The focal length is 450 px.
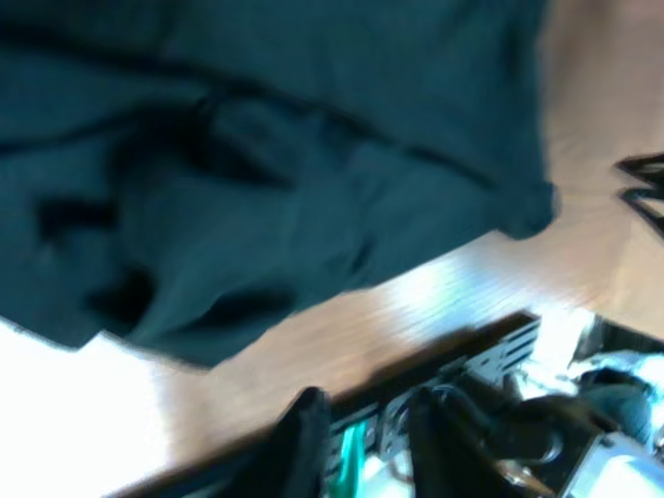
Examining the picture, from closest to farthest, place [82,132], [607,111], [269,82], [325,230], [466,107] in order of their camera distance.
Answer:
[82,132] → [269,82] → [325,230] → [466,107] → [607,111]

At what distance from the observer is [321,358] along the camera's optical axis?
360 millimetres

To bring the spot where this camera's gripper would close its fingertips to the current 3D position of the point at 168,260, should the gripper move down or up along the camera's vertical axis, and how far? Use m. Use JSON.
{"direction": "up", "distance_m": 0.029}

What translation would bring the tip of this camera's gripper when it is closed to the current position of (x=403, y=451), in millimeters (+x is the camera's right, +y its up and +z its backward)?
(61, -158, -324)

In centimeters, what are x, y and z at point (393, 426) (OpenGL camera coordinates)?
(5.6, -16.0, -39.8)

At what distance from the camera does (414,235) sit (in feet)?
1.218

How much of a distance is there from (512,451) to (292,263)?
0.259 meters

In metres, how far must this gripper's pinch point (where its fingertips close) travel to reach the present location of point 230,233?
0.149

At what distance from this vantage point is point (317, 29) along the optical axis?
0.272m

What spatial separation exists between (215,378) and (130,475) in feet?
0.239

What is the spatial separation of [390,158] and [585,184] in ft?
1.368

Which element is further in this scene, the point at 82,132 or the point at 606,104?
the point at 606,104

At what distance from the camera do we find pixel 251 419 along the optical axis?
33.1cm

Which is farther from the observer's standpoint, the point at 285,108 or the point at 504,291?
the point at 504,291

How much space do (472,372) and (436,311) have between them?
76 mm

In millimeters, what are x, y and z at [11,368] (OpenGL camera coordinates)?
(-152, -57, -225)

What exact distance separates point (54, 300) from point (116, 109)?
0.093m

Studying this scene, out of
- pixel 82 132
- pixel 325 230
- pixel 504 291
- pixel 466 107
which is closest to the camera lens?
pixel 82 132

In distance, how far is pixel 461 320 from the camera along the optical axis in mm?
484

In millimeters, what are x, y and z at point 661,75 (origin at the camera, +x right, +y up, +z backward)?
(522, 275, -665)

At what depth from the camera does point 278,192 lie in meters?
0.242

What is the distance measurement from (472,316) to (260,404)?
0.886 feet

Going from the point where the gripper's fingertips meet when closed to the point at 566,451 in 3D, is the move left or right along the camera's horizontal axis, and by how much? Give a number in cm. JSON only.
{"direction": "right", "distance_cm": 18.4}

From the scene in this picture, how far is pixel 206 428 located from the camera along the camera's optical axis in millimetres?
308

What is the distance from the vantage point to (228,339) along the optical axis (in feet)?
0.876

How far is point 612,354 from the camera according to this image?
9.056 feet

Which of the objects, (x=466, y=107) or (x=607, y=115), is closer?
(x=466, y=107)
